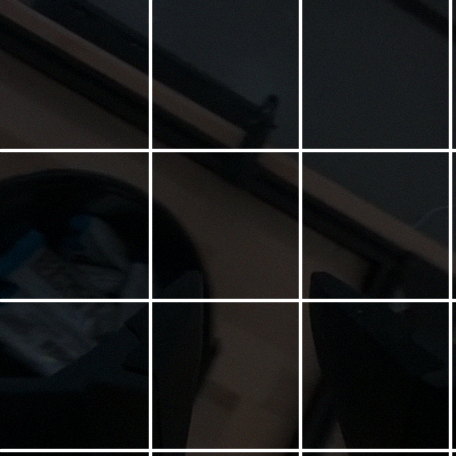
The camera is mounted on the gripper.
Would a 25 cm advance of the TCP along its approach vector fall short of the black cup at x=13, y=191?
No.
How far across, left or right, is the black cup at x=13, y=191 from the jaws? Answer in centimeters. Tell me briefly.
I'd say 12.1 cm left.
